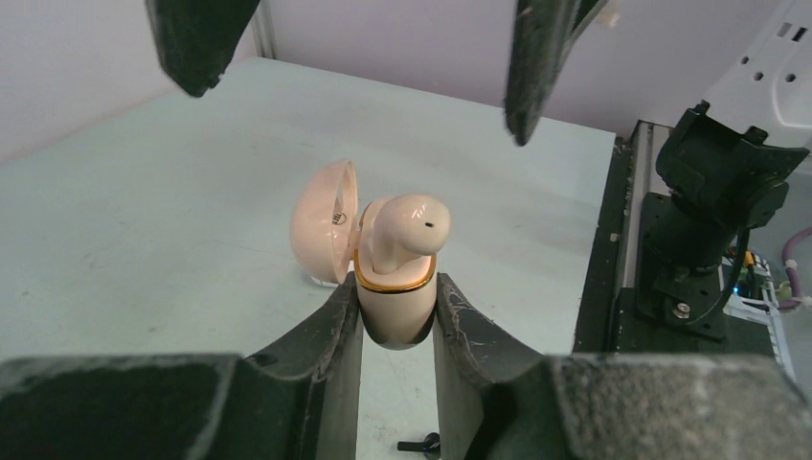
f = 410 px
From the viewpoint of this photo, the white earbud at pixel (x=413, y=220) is 9 cm away.
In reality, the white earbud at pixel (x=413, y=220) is 2 cm wide.
